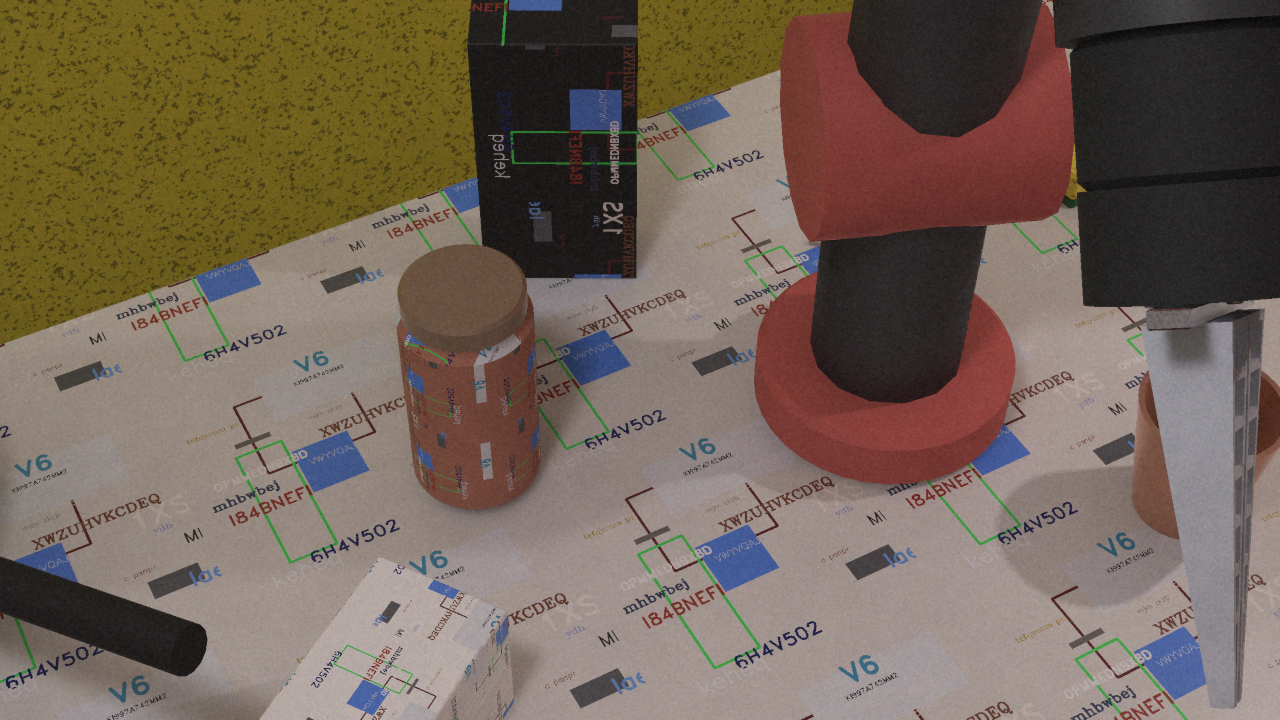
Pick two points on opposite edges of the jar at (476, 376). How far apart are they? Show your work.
True span: about 6.4 cm
Endpoints: (403, 380), (536, 373)
Span in pixels = sqrt((536 - 403)^2 + (380 - 373)^2) = 133 px
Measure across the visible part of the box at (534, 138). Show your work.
True span: about 8.6 cm
Endpoints: (474, 138), (636, 138)
Span in pixels = 636 - 474 = 162 px
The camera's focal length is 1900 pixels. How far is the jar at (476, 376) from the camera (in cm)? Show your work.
Depth = focal length * true span / span in pixels = 1900 * 6.4 / 133 = 91.4 cm
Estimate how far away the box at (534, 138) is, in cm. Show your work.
Depth = focal length * true span / span in pixels = 1900 * 8.6 / 162 = 100.9 cm
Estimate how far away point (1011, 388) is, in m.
0.998
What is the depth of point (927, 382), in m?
0.979
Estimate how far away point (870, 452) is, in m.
0.971
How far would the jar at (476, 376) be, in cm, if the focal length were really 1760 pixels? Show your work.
Depth = focal length * true span / span in pixels = 1760 * 6.4 / 133 = 84.7 cm
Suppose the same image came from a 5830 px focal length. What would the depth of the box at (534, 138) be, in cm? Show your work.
Depth = focal length * true span / span in pixels = 5830 * 8.6 / 162 = 309.5 cm
